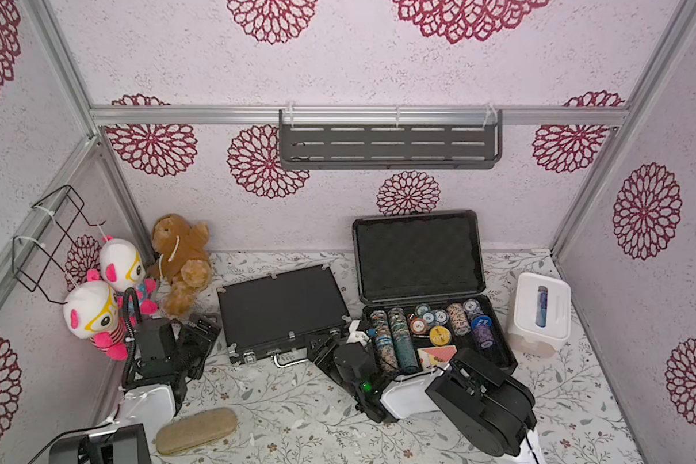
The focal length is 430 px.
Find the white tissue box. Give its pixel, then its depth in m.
(542, 308), 1.048 m
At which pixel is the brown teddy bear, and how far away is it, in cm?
(181, 257), 111.2 cm
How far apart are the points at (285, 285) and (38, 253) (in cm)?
52.4
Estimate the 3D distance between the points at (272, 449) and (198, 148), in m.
0.713
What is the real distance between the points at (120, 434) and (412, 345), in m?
0.677
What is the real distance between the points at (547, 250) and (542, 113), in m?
0.454
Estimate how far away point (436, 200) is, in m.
1.160
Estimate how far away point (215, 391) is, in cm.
96.7
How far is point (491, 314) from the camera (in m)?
1.053
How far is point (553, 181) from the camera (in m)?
1.112
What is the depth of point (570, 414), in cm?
93.4
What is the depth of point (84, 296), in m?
0.870
